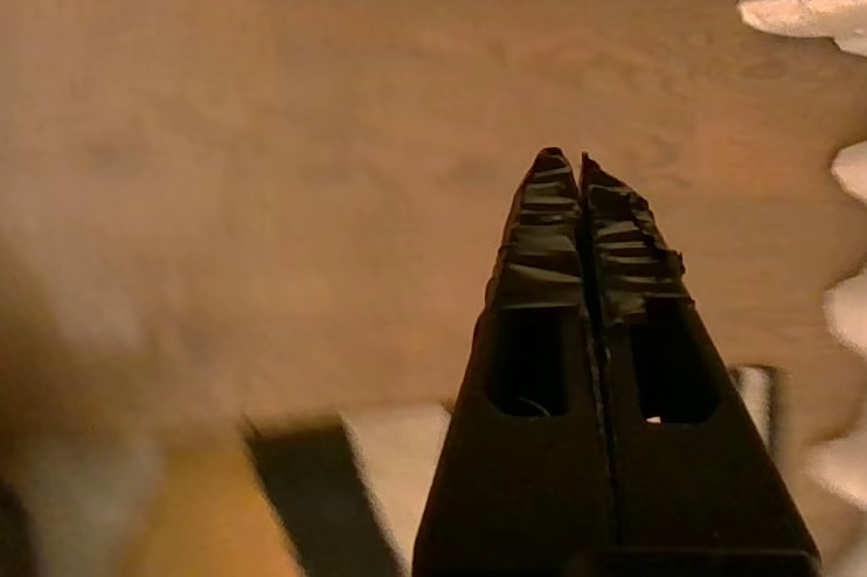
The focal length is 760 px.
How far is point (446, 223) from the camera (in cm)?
72.0
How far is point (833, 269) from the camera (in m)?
0.89
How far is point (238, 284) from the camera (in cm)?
64.9
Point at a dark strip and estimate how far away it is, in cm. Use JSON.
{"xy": [300, 459], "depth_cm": 66.0}
